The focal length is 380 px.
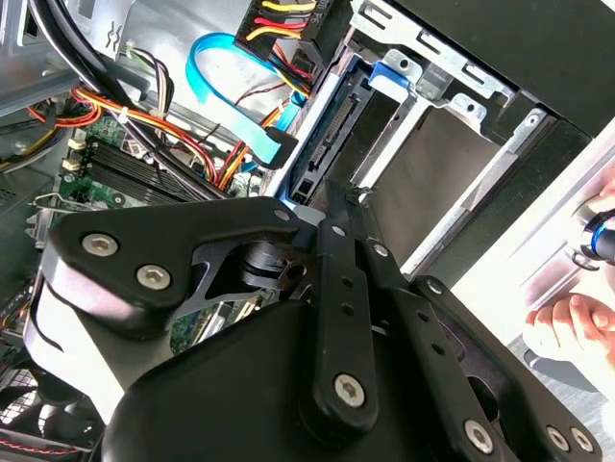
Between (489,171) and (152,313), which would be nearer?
(152,313)

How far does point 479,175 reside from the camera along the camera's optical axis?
0.565ft

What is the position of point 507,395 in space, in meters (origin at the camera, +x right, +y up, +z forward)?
(0.049, -0.040, 0.092)

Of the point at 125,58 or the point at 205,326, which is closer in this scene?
the point at 125,58

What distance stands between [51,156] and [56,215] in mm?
52

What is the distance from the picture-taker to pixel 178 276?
0.244 ft

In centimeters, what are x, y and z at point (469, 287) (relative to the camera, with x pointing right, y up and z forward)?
(18.2, -6.5, 42.3)

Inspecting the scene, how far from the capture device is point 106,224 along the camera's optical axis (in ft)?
0.251

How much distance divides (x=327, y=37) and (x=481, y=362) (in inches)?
4.60

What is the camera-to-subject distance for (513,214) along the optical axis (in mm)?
173

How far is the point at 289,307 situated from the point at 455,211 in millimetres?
124

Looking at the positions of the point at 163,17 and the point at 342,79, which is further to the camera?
the point at 163,17

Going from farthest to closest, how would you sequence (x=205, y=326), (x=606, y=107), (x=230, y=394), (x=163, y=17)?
(x=205, y=326) → (x=163, y=17) → (x=606, y=107) → (x=230, y=394)

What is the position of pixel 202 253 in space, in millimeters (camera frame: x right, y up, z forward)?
(-24, -6, 89)

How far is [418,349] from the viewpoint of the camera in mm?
82

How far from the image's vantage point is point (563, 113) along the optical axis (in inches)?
5.91

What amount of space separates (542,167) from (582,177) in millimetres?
253

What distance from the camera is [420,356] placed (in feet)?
0.263

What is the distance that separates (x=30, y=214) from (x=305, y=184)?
269mm

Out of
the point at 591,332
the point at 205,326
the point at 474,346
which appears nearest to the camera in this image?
the point at 474,346

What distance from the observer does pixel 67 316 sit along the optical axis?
0.069m

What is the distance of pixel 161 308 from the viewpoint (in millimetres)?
67

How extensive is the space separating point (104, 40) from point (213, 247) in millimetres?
218
